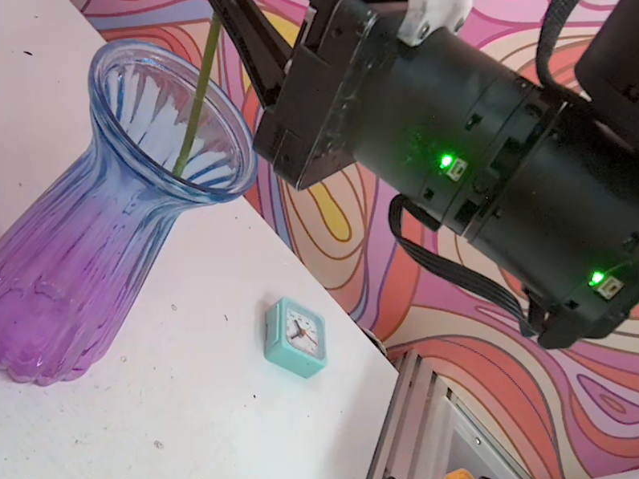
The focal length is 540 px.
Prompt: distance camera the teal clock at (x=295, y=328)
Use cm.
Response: approx. 55.7 centimeters

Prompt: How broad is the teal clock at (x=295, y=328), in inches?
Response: approx. 2.7 inches

